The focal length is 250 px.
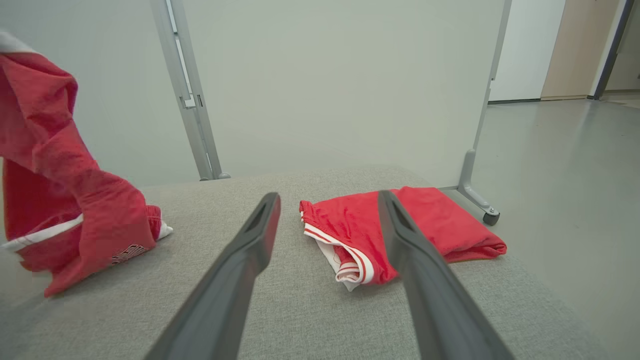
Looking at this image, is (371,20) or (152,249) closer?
(152,249)

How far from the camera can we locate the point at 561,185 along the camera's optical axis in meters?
1.185

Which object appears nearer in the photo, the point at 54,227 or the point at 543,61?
the point at 54,227

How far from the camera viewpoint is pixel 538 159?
58.04 inches

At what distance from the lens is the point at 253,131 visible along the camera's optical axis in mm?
810

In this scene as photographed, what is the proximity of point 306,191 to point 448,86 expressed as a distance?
0.698m

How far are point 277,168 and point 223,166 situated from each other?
0.186 meters

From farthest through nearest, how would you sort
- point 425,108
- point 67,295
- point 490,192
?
point 490,192 > point 425,108 > point 67,295

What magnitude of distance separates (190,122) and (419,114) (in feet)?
2.497

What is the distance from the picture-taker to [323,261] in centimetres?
29.2

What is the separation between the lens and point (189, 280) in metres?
0.269

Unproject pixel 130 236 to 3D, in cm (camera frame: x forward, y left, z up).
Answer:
(27.3, 21.3, -6.5)

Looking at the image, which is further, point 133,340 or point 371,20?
point 371,20

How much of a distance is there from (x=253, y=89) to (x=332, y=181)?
1.479ft

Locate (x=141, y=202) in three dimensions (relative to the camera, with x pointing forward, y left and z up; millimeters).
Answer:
(283, 206, -28)

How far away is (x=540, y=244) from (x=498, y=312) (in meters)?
0.862

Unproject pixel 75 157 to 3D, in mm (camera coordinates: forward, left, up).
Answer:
(229, 235, 21)

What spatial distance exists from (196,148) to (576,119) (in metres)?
3.158

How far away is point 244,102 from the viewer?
2.516ft

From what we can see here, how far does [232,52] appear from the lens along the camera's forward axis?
0.703 metres

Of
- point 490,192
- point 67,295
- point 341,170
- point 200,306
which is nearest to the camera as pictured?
point 200,306

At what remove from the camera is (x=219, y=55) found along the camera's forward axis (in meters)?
0.703

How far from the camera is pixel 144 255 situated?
11.93 inches
